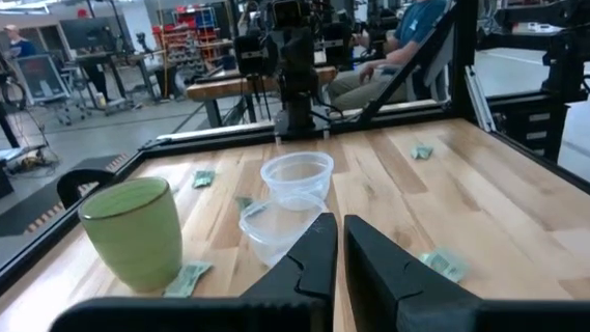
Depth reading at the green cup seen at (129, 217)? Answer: 32.7 cm
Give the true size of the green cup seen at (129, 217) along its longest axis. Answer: 12.8 cm
